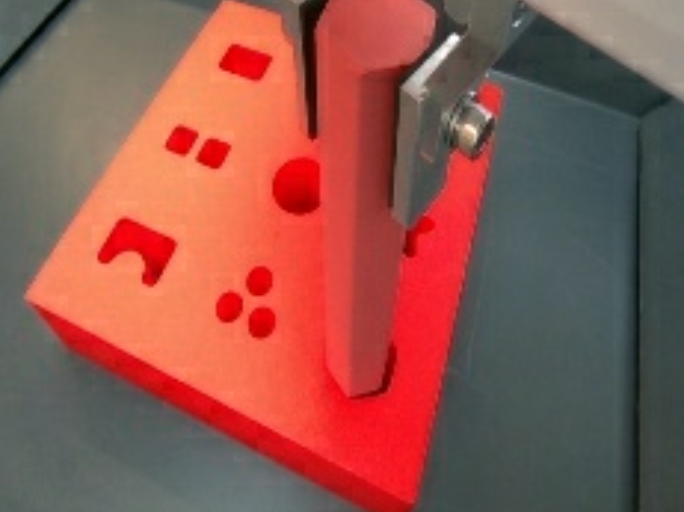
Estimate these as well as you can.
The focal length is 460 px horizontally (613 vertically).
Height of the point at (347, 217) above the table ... 0.157 metres
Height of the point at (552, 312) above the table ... 0.000 metres
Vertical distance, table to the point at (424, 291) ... 0.049 metres
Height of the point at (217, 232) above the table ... 0.049 metres
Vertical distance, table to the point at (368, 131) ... 0.185 metres
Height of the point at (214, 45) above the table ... 0.050 metres
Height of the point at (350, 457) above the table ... 0.049 metres
